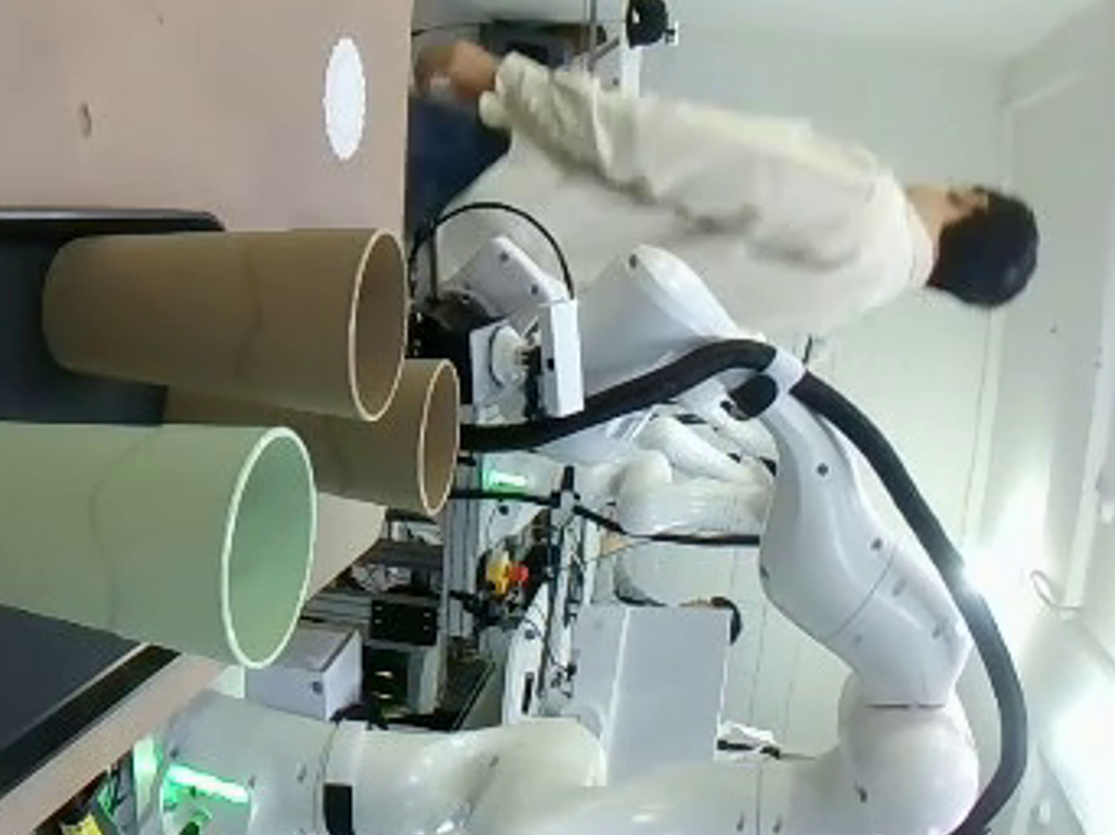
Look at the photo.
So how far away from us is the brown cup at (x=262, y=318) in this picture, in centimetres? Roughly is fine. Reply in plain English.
Its depth is about 48 centimeters.
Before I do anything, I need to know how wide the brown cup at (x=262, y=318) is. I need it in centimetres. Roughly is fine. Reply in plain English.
Roughly 7 centimeters.
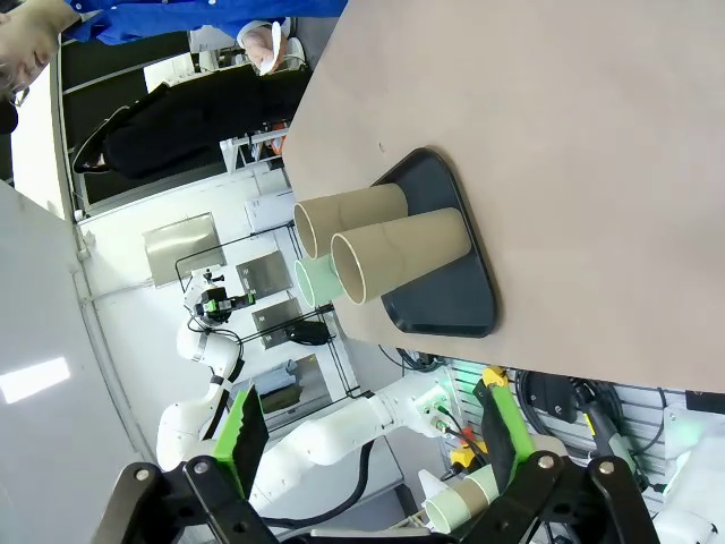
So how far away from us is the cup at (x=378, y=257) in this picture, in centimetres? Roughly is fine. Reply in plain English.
Its depth is about 44 centimeters.
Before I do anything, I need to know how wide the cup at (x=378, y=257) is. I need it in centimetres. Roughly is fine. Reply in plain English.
Roughly 7 centimeters.
